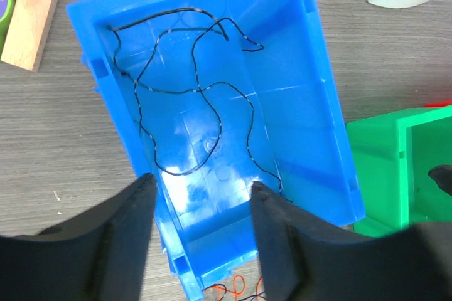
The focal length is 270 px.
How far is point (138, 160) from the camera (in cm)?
16.6
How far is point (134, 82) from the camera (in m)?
0.259
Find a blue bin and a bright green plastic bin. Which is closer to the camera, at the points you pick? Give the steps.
Blue bin: pixel (282, 76), depth ≈ 23.1 cm
Bright green plastic bin: pixel (421, 134), depth ≈ 33.8 cm
Depths: 23.1 < 33.8
Closer: blue bin
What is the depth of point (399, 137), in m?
0.251
